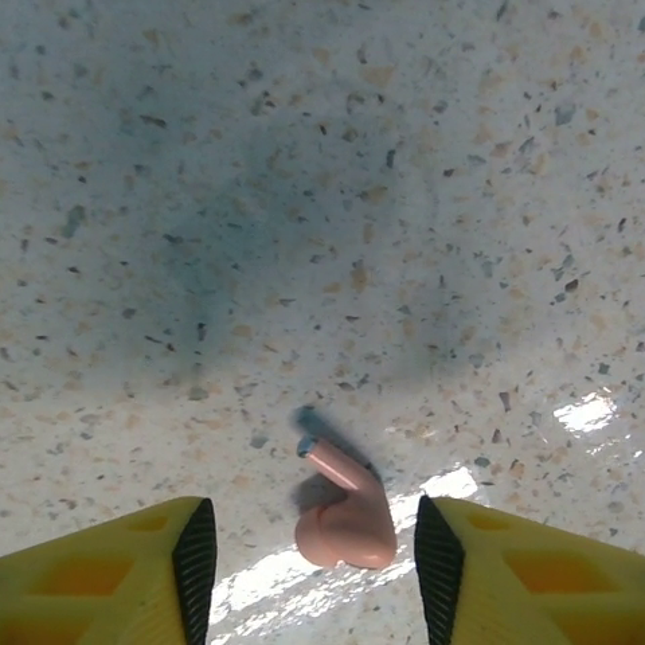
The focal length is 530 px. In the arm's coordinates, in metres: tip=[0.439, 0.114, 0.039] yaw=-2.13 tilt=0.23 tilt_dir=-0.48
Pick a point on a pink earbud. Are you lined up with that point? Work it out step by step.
Pink earbud: pixel (352, 531)
Going straight down, the gripper lands at: (317, 459)
Error right in the image ~ 0.008 m
Error up in the image ~ -0.014 m
Image right, in the arm's axes = (cos(yaw), sin(yaw)) = (cos(-2.13), sin(-2.13)) = (-0.531, -0.848)
Image up, in the arm's axes = (-sin(yaw), cos(yaw)) = (0.848, -0.531)
Move = error right * image right + error up * image up = 0.008 * (-0.531, -0.848) + (-0.014) * (0.848, -0.531) = (-0.016, 0.001) m
New position = tip + move = (0.439, 0.114) + (-0.016, 0.001) = (0.423, 0.115) m
Distance to move = sqrt((-0.016)**2 + 0.001**2) = 0.016 m
Lined up (within 0.02 m)? 0.016 < 0.02, so yes
